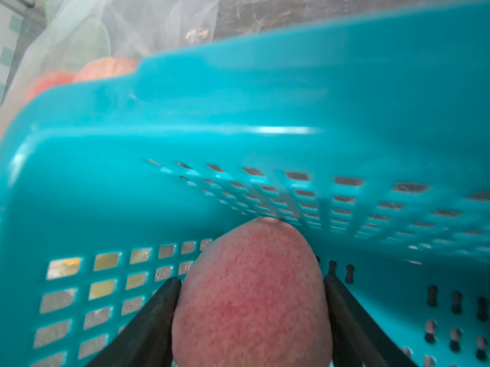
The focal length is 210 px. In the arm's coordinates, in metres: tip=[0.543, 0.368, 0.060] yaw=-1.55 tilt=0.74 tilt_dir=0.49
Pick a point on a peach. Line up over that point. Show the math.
Peach: at (251, 305)
Where the gripper would land: (252, 294)
Error right in the picture: about 0.010 m
Error up in the picture: about 0.006 m (measured in the arm's xy plane; from this camera angle, the point appears below the landing spot)
Picture right, in the arm's axes = (cos(yaw), sin(yaw)) = (cos(-1.55), sin(-1.55)) = (0.021, -1.000)
Picture up, in the arm's axes = (-sin(yaw), cos(yaw)) = (1.000, 0.021)
Move = error right * picture right + error up * picture up = 0.010 * (0.021, -1.000) + 0.006 * (1.000, 0.021) = (0.006, -0.010) m
New position = tip + move = (0.543, 0.368) + (0.006, -0.010) = (0.549, 0.358) m
Length of the move = sqrt(0.006^2 + (-0.010)^2) = 0.012 m
Lined up before moving (within 0.02 m)? 0.012 < 0.02, so yes
